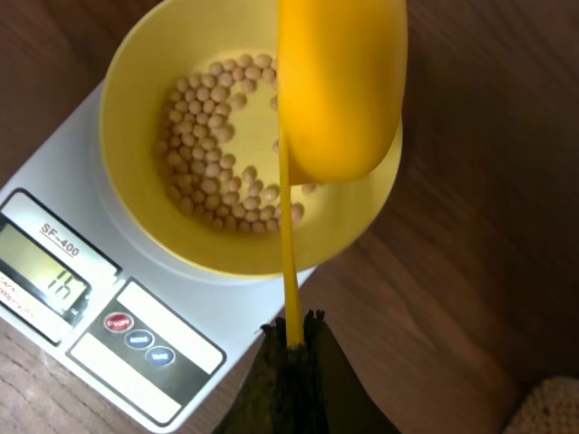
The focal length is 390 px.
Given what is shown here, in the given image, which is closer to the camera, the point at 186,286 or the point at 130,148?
the point at 130,148

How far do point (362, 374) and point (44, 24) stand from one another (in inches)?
11.05

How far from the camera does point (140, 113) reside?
0.166 metres

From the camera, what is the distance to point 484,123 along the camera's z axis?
0.260 m

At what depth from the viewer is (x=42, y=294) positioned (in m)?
0.202

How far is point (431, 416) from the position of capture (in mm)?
254

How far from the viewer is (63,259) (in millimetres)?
201

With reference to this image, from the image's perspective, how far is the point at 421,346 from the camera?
9.94 inches

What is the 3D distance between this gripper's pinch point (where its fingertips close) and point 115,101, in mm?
116

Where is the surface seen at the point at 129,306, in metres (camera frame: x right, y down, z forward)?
(-0.084, 0.047, 0.206)

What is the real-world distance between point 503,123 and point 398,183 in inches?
3.38

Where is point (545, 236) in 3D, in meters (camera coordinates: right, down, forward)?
(0.175, 0.014, 0.267)

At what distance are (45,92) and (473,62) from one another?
0.266 meters

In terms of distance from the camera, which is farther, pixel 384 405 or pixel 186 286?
pixel 384 405

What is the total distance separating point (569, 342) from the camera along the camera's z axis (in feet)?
0.883

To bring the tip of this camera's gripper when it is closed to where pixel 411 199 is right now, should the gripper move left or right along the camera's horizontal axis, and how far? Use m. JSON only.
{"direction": "right", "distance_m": 0.080}

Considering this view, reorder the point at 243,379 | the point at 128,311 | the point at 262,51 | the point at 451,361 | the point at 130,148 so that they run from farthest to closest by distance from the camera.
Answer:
the point at 451,361 → the point at 243,379 → the point at 128,311 → the point at 262,51 → the point at 130,148

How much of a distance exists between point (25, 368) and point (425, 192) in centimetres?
25.9

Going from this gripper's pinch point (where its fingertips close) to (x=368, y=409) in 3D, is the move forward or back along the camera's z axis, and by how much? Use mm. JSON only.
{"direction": "back", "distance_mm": 37}

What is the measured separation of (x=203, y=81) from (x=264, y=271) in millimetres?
98

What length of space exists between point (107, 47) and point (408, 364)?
10.49 inches

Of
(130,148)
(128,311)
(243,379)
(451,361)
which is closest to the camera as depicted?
(130,148)

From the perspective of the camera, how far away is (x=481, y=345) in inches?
10.20

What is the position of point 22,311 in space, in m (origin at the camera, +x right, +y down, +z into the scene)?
(-0.140, 0.049, 0.202)

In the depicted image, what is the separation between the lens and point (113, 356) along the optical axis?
0.208 meters

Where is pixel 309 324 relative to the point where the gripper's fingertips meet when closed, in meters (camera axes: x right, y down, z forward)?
(0.006, -0.010, -0.006)

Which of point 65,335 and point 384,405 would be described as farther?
point 384,405
